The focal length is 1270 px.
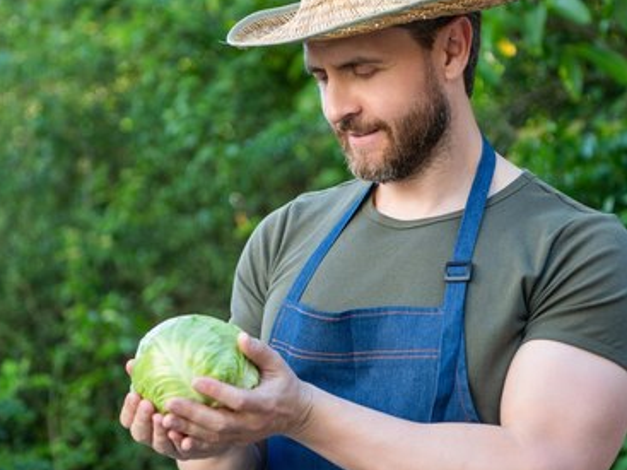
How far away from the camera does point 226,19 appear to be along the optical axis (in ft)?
24.9

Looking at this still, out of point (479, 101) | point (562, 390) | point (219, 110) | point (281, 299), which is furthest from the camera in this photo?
point (219, 110)

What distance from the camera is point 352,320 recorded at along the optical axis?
2.60 metres

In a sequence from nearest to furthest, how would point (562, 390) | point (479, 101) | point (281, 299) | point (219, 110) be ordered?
point (562, 390)
point (281, 299)
point (479, 101)
point (219, 110)

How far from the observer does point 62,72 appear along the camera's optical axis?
26.5 ft

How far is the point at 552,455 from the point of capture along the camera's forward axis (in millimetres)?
2249

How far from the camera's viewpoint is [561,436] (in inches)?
88.9

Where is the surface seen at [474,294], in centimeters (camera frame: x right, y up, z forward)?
(31, -12, 246)

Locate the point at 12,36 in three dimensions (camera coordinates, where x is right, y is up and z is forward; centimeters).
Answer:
(-194, 128, 825)

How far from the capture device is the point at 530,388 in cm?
228

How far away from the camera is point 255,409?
2228 mm

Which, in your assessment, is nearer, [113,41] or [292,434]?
[292,434]

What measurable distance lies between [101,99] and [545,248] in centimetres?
615

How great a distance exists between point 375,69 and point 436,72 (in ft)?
0.45

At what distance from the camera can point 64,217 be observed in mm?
7611

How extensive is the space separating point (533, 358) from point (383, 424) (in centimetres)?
30

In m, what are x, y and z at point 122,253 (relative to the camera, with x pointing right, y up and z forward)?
(-1.11, -0.11, 7.35)

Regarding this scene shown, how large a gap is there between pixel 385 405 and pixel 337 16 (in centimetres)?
79

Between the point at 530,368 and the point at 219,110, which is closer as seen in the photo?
the point at 530,368

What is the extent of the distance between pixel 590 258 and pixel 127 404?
2.99ft

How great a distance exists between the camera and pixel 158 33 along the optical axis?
8.28m

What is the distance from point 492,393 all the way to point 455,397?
7 cm

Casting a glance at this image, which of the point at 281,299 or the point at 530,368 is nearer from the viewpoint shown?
the point at 530,368
